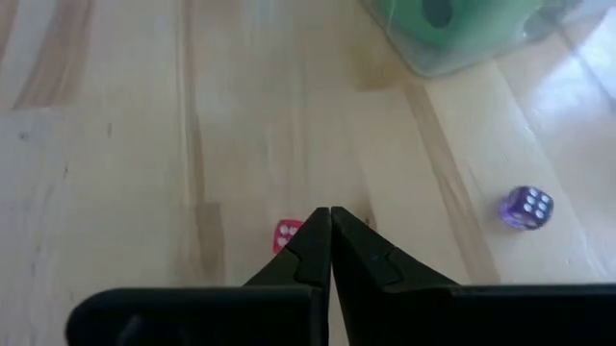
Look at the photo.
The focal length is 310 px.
Q1. Would pulling the tiny red die at pixel <287, 226> toward the tiny purple die at pixel <526, 207> mean dragging it to the right in the image?
A1. Yes.

Q2. Turned a quarter turn counterclockwise, would the tiny purple die at pixel <526, 207> sit above the tiny red die at pixel <287, 226> in the picture?
A2. Yes.

